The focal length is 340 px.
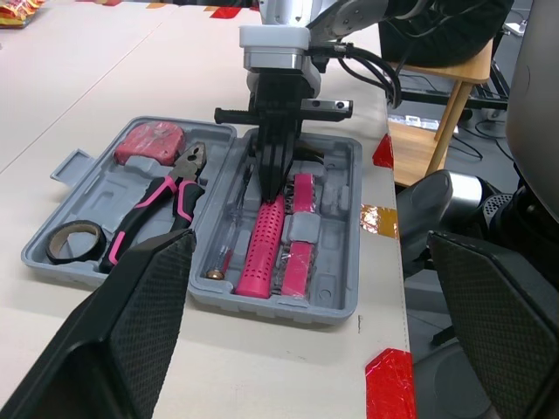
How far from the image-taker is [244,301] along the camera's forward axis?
0.748 ft

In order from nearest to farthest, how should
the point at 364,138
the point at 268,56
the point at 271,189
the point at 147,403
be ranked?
the point at 147,403 → the point at 268,56 → the point at 271,189 → the point at 364,138

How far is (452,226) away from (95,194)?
0.388 m

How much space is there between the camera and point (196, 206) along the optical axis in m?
0.292

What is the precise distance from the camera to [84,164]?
32.0cm

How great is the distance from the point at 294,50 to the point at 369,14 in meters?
0.131

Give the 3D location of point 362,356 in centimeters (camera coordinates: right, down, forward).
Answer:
(5.3, 9.4, 21.8)

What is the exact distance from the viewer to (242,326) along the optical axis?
0.229 m

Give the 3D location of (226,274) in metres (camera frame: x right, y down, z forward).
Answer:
(-0.039, 0.048, 0.251)

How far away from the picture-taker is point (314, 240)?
0.267m

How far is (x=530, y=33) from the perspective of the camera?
0.259 m

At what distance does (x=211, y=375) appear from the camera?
0.685 feet

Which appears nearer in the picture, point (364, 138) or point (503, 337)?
point (503, 337)

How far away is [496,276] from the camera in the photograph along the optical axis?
7.1 centimetres

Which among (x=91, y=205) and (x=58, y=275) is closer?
(x=58, y=275)

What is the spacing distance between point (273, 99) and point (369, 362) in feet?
0.684
